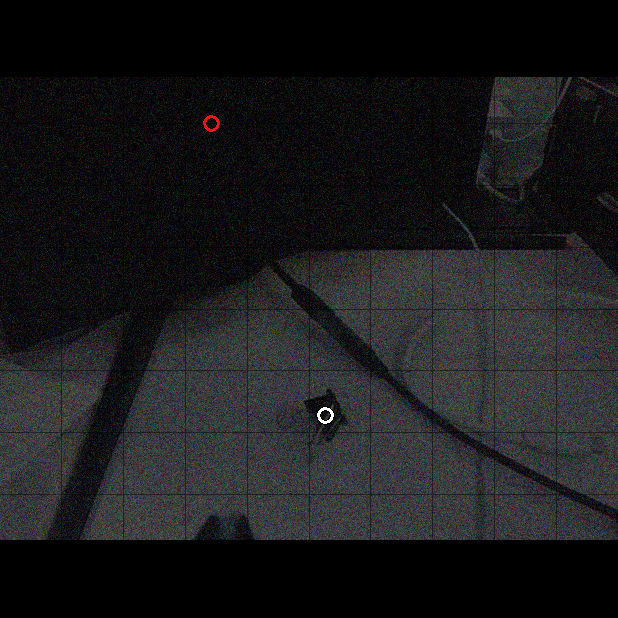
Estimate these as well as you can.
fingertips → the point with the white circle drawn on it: 21.6 cm
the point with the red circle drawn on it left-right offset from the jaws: Left by 3.3 cm
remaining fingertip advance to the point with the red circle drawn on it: 25.4 cm
